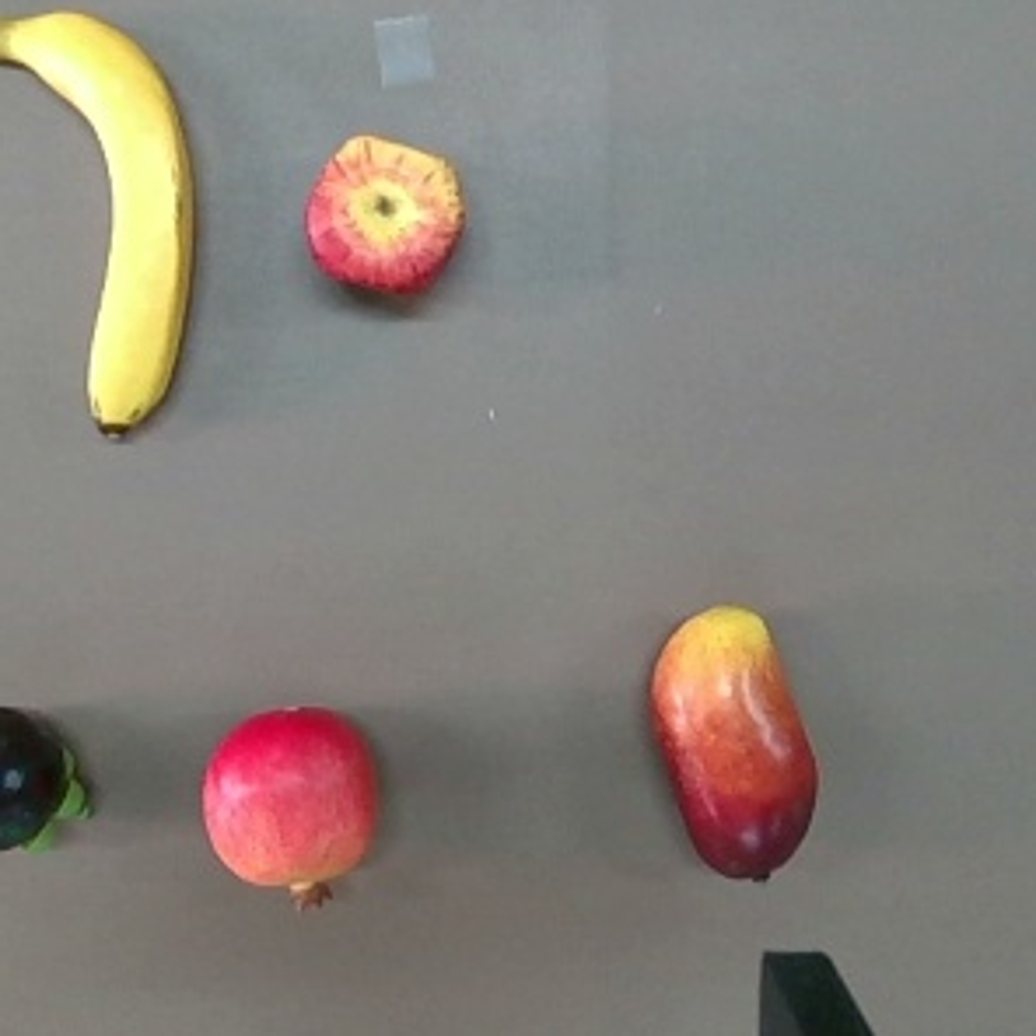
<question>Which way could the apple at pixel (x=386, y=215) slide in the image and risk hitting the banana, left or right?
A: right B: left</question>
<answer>B</answer>
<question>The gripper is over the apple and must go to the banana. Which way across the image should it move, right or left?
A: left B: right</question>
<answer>A</answer>
